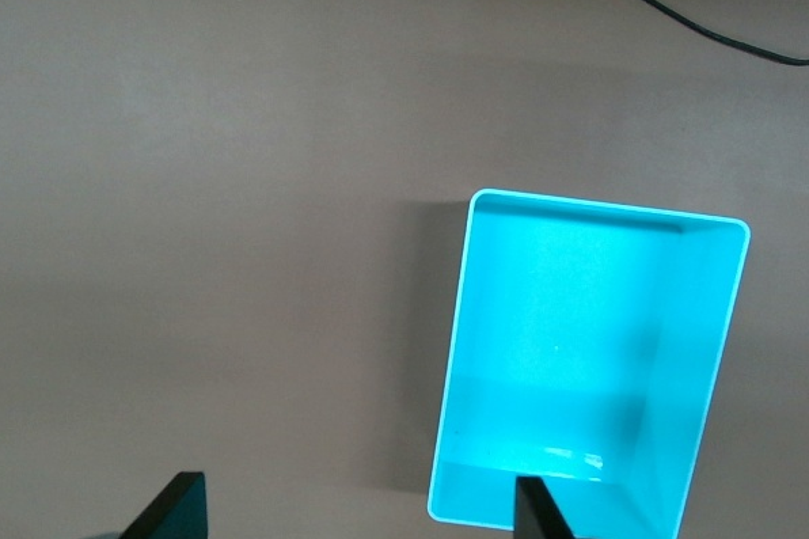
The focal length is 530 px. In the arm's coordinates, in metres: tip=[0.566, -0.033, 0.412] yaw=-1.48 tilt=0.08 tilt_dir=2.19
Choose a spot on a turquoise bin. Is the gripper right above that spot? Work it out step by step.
Turquoise bin: at (593, 312)
Where the gripper would land: (412, 291)
Offset right in the image ≈ 0.186 m
Offset up in the image ≈ -0.023 m
Image right, in the arm's axes = (cos(yaw), sin(yaw)) = (cos(-1.48), sin(-1.48)) = (0.091, -0.996)
Image up, in the arm's axes = (-sin(yaw), cos(yaw)) = (0.996, 0.091)
Move = offset right × image right + offset up × image up = 0.186 × (0.091, -0.996) + (-0.023) × (0.996, 0.091) = (-0.006, -0.187) m
New position = tip + move = (0.566, -0.033) + (-0.006, -0.187) = (0.560, -0.220) m
Distance to move = √((-0.006)² + (-0.187)²) = 0.187 m
Lined up (within 0.02 m)? 0.187 ≥ 0.02, so no
